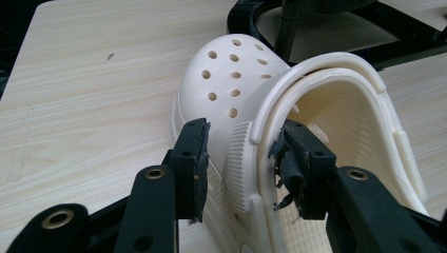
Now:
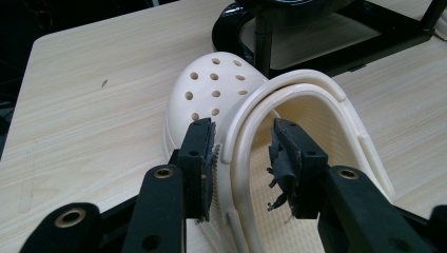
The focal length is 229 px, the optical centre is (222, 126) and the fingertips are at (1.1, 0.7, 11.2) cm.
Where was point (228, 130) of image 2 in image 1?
[260, 108]
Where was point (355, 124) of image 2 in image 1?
[392, 120]
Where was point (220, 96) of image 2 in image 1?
[241, 78]
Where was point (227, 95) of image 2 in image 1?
[248, 77]
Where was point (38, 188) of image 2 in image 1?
[30, 156]
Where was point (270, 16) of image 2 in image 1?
[300, 1]
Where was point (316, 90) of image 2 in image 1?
[356, 76]
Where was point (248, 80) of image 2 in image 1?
[270, 65]
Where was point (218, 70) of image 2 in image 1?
[239, 51]
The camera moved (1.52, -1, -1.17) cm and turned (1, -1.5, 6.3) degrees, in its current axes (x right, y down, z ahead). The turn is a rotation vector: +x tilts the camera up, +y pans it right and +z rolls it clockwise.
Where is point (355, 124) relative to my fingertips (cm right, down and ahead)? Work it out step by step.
Match in image 1: (392, 120)
Lens distortion: small
Without the rotation = (392, 120) rotated by (-1, 1.5, -6.3) degrees = (400, 105)
Shift in x = 400 − 355 = 45 px
Pixels from centre = 400 − 222 = 178 px
Depth = (focal length × move right − pixels from centre × move ahead) / shift = (229 × 1.52 − 178 × (-1.17)) / 45 = (348.08 − (-208.26)) / 45 = 556.34 / 45 = 12.4 cm
Right of the camera = (x − centre x) × depth / focal length = (355 − 222) × 12.4 / 229 = 7.2 cm
Down from the camera = (y − centre y) × depth / focal length = (124 − 126) × 12.4 / 229 = -0.1 cm
Offset = (right, down, depth) − fingertips = (7.2, -0.1, 12.4) − (1.1, 0.7, 11.2) = (6.1, -0.8, 1.2) cm
Between the fingers? no
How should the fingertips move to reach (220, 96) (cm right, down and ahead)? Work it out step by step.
Match in image 1: (241, 78)
Lens distortion: small
Without the rotation = (241, 78) rotated by (-1, 1.5, -6.3) degrees = (242, 80)
Shift in x = 242 − 220 = 22 px
Pixels from centre = 242 − 222 = 20 px
Depth = (focal length × move right − pixels from centre × move ahead) / shift = (229 × 1.52 − 20 × (-1.17)) / 22 = (348.08 − (-23.4)) / 22 = 371.48 / 22 = 16.9 cm
Right of the camera = (x − centre x) × depth / focal length = (220 − 222) × 16.9 / 229 = -0.1 cm
Down from the camera = (y − centre y) × depth / focal length = (96 − 126) × 16.9 / 229 = -2.2 cm
Offset = (right, down, depth) − fingertips = (-0.1, -2.2, 16.9) − (1.1, 0.7, 11.2) = (-1.2, -2.9, 5.7) cm
Between the fingers? no
